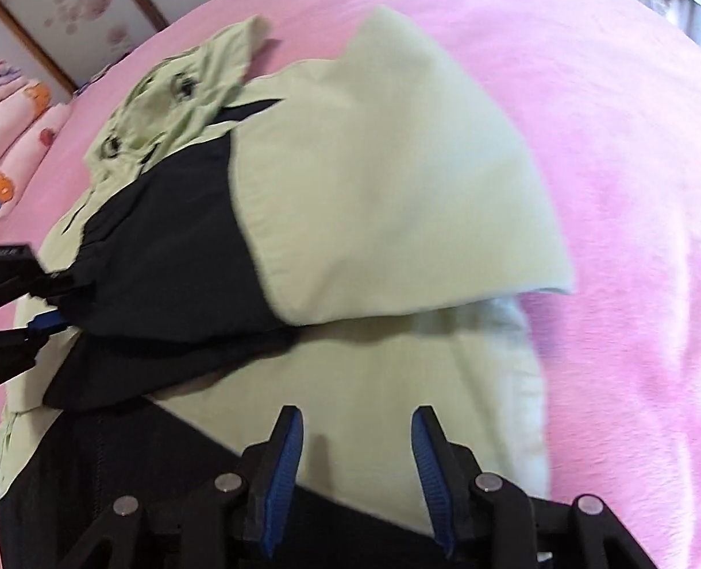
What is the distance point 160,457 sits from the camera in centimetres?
15.3

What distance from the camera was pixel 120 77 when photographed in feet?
2.427

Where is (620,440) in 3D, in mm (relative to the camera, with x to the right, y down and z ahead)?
(111, 60, 101)

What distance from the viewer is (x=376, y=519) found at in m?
0.110

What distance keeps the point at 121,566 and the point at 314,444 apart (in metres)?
0.095

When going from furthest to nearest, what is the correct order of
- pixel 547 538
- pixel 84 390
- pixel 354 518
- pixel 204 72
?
1. pixel 204 72
2. pixel 84 390
3. pixel 354 518
4. pixel 547 538

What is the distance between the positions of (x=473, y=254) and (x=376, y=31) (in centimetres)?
16.2

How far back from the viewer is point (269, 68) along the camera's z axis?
307 mm

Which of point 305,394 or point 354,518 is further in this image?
point 305,394

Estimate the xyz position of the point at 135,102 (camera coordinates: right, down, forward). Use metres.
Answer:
(-0.243, -0.216, 0.308)

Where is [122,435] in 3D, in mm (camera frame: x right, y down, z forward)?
(-141, 88, 167)

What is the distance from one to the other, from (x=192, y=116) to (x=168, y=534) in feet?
1.067

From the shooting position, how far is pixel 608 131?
0.514 ft

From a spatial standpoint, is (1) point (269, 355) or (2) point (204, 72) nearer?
(1) point (269, 355)

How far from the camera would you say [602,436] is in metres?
0.104

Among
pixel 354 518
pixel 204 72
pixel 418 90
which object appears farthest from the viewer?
pixel 204 72

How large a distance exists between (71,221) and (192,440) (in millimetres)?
356

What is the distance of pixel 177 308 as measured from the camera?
7.03 inches

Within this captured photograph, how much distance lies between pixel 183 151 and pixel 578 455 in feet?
1.065

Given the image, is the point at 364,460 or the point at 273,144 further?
the point at 273,144

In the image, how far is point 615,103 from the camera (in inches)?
6.47

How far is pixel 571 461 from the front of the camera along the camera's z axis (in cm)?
10.0

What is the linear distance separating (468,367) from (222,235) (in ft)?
0.492
